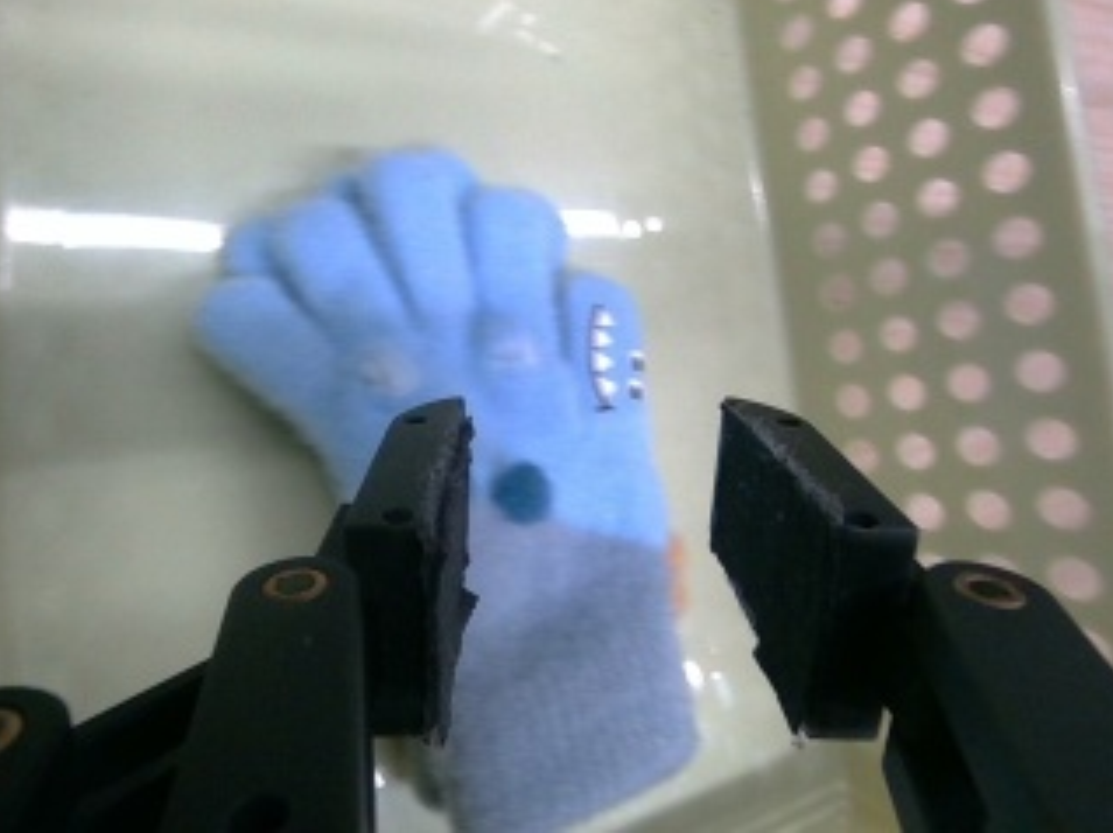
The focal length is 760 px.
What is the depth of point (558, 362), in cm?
16.1
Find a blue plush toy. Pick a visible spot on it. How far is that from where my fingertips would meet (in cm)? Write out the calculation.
Where the fingertips would meet: pixel (593, 463), depth ≈ 11.4 cm
Blue plush toy: pixel (397, 299), depth ≈ 15.0 cm
Forward = object depth − fingertip depth = 15.0 − 11.4 = 3.6 cm
Right of the fingertips ≈ -3.5 cm
Down from the fingertips ≈ -3.0 cm
Total distance = √(forward² + right² + down²) = √(3.6² + (-3.5)² + (-3.0)²) = 5.8 cm
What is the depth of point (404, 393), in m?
0.142
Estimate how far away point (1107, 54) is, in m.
0.348
